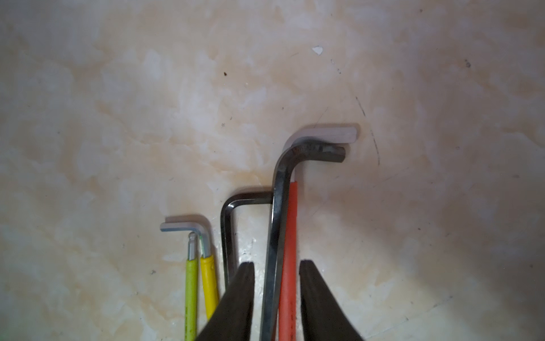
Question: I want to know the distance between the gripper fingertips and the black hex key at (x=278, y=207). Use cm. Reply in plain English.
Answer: Distance from the fingertips to the black hex key at (x=278, y=207): 4.3 centimeters.

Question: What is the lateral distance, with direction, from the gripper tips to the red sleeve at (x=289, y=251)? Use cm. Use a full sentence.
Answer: The off-center distance of the red sleeve at (x=289, y=251) from the gripper centerline is 0.6 centimeters to the right.

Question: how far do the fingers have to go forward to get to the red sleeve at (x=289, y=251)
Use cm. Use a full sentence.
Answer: The along-axis distance from the fingertips to the red sleeve at (x=289, y=251) works out to 3.3 centimeters.

